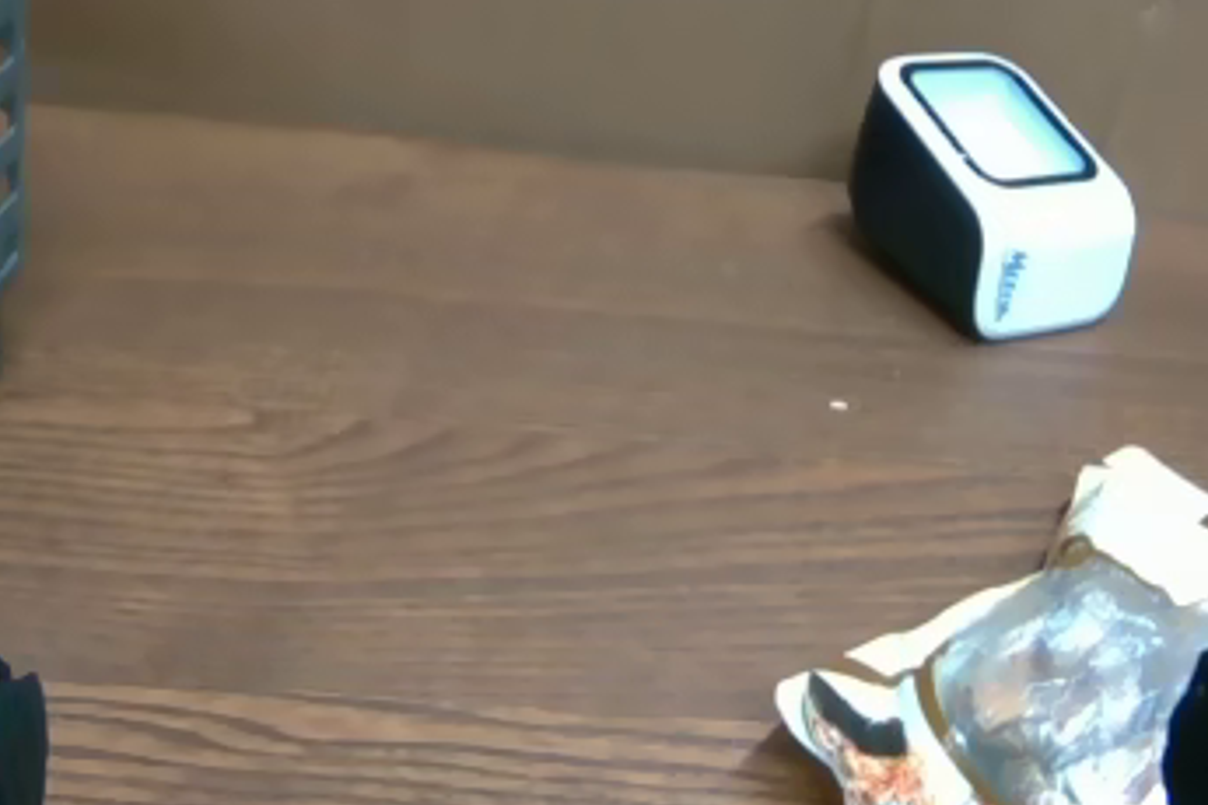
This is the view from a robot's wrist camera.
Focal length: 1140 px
Q: Sorting items by how far they are from the camera, farthest first, does the snack packet at column 989, row 719 come after the rounded white scanner?
A: yes
Q: If a hook dragged the rounded white scanner horizontally until it lined up with the picture's centre, would it move right or left?
A: left
Q: If an ultrasonic sensor beside the lens pinged both, which echo would return last: the snack packet at column 989, row 719 or the rounded white scanner?
A: the rounded white scanner
